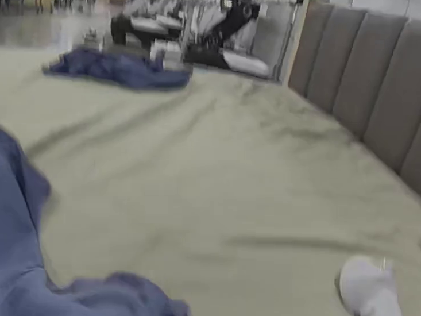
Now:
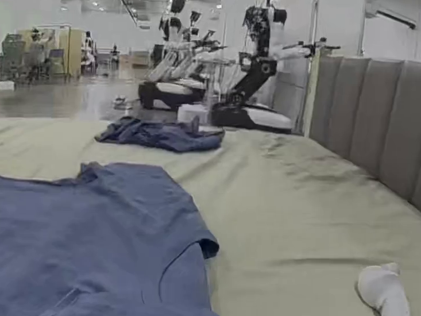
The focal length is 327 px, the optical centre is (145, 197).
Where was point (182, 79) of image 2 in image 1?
[158, 16]
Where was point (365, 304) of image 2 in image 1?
[346, 309]
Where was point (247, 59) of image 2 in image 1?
[229, 0]
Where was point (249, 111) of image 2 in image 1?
[225, 54]
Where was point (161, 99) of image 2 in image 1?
[133, 34]
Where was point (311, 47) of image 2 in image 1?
out of view
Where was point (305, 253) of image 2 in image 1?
[275, 229]
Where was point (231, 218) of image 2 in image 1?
[189, 174]
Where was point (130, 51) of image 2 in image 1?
out of view
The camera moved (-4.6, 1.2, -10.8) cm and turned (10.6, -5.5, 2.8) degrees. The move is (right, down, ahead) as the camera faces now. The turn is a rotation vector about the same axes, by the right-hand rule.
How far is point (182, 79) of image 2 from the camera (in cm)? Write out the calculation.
Same point in image 1: (158, 16)
Lens distortion: too large to triangulate
Depth ≈ 456.8 cm
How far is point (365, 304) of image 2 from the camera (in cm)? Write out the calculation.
Same point in image 1: (346, 309)
Lens distortion: too large to triangulate
Depth ≈ 33.4 cm
